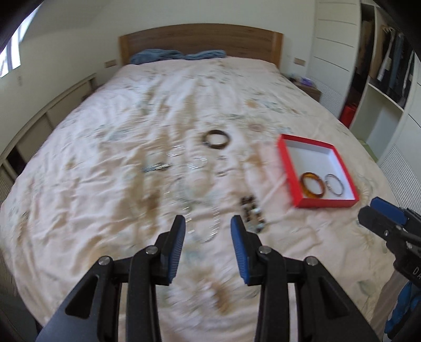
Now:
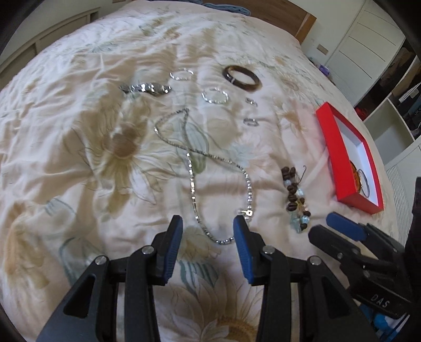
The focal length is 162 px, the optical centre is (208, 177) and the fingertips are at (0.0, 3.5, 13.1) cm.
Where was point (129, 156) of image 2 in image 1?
[154, 208]
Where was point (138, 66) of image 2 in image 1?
[147, 152]
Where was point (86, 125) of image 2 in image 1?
[129, 195]
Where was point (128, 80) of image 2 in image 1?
[144, 163]
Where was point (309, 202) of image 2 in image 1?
[266, 214]
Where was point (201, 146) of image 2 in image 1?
[191, 197]
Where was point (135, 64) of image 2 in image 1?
[145, 150]
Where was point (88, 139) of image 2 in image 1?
[132, 202]
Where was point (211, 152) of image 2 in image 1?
[197, 199]
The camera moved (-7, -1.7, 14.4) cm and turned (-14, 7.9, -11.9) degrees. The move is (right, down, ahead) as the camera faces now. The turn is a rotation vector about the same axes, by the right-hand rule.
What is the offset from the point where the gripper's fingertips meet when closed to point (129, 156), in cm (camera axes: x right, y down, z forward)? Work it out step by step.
Match in image 1: (154, 208)
Lens distortion: small
Corrected for the turn = (154, 208) rotated by (14, -7.9, 11.9) degrees = (127, 154)
Parallax in x = 127 - 129 = -2 px, too small to triangulate
Depth by eye ≈ 14.3 cm
Right of the camera ≈ -7.7 cm
Down from the camera ≈ -2.0 cm
Offset = (right, down, depth) - fingertips = (-7.7, -2.0, 14.3) - (0.0, 3.5, 13.1) = (-7.7, -5.5, 1.2) cm
If I closed now, would that point be between the fingertips? no
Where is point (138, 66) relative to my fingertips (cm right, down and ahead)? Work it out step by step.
Match in image 1: (147, 152)
Lens distortion: too large to triangulate
Depth by eye ≈ 19.0 cm
Right of the camera ≈ -10.9 cm
Down from the camera ≈ -17.1 cm
Offset = (right, down, depth) - fingertips = (-10.9, -17.1, 19.0) - (0.0, 3.5, 13.1) = (-10.9, -20.6, 5.9) cm
If I closed now, would that point be between the fingertips? no
